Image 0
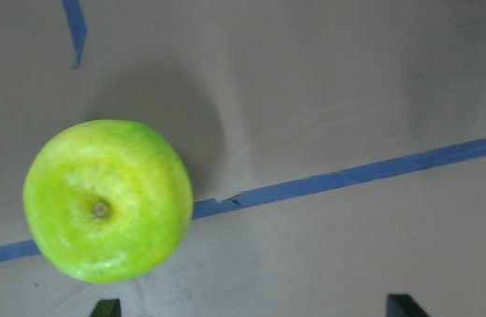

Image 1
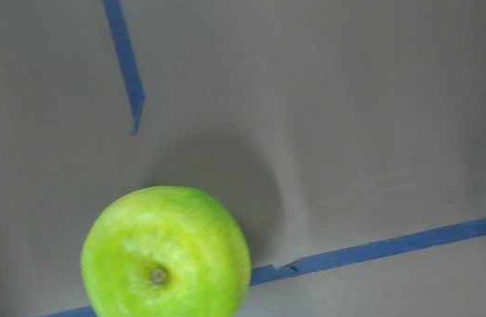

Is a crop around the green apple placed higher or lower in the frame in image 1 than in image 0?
lower
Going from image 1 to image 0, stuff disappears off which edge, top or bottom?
top
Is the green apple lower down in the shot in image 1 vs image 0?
yes
